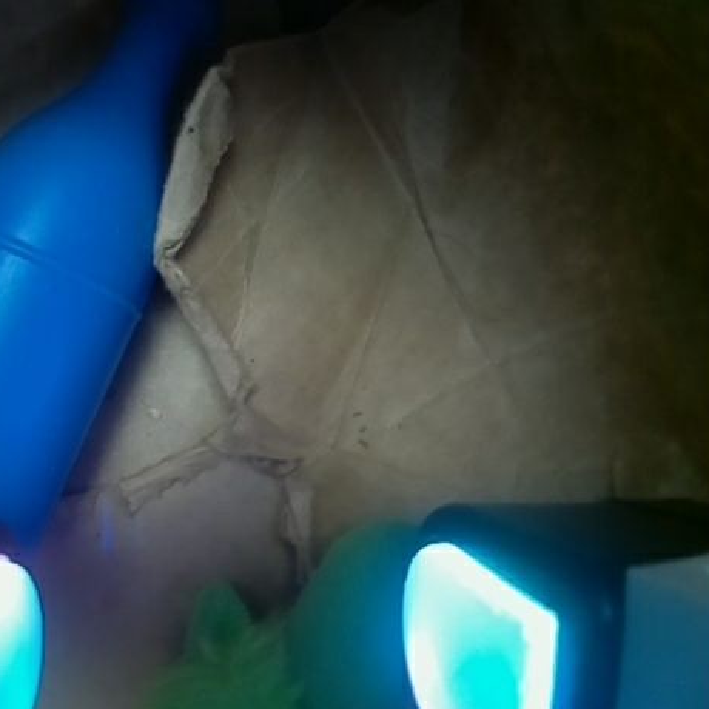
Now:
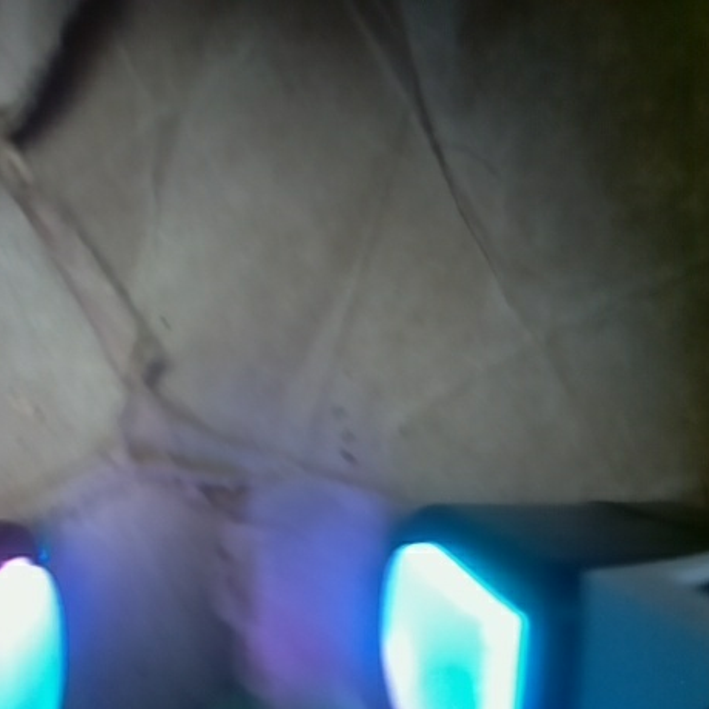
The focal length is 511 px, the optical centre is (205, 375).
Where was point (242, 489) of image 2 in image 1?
[295, 462]
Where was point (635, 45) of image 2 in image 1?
[573, 170]
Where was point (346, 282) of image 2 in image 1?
[365, 328]
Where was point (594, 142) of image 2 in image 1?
[538, 234]
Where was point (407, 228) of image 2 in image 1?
[407, 289]
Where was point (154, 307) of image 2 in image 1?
[243, 350]
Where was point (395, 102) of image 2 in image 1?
[402, 202]
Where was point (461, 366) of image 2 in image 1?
[441, 382]
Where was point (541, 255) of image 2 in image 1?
[499, 307]
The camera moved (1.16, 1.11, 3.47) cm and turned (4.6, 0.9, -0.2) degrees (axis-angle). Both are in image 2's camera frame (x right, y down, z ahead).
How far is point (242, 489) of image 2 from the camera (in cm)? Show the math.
Same point in image 1: (295, 462)
Lens distortion: small
Without the rotation = (295, 462) rotated by (-4.6, -0.9, 0.2) degrees = (288, 505)
Parallax in x = 288 − 242 = 46 px
Pixels from centre = 288 − 205 = 83 px
Depth = (focal length × move right − pixels from centre × move ahead) ÷ parallax = (511 × 1.16 − 83 × 3.47) ÷ 46 = (592.76 − 288.01) ÷ 46 = 304.75 ÷ 46 = 6.6 cm
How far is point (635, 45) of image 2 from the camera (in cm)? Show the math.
Same point in image 1: (573, 170)
Lens distortion: too large to triangulate
Estimated depth ≈ 5.4 cm
